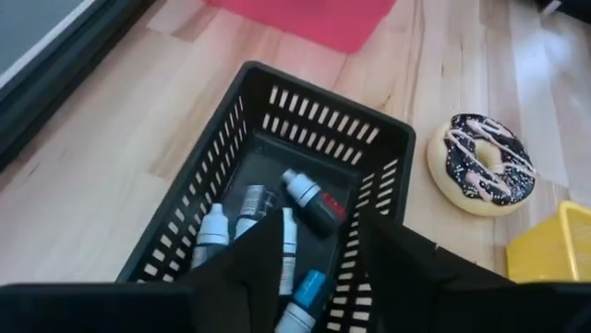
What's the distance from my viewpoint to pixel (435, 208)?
22.9 cm

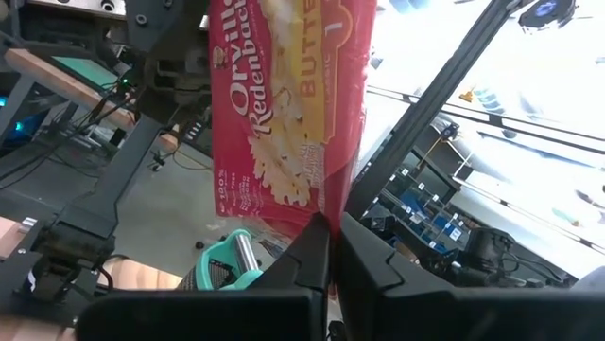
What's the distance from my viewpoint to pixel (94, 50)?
18.7 cm

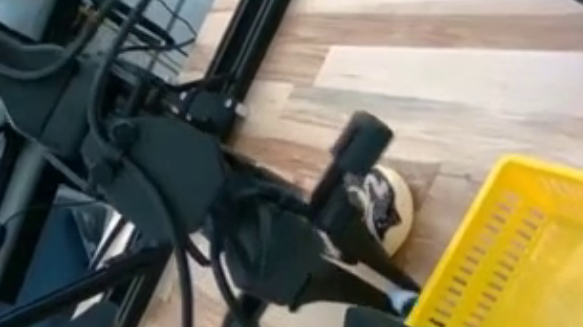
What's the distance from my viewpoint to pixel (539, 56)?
47.0 cm

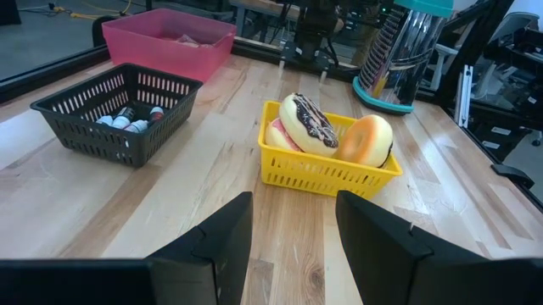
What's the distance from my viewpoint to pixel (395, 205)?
33.2 cm

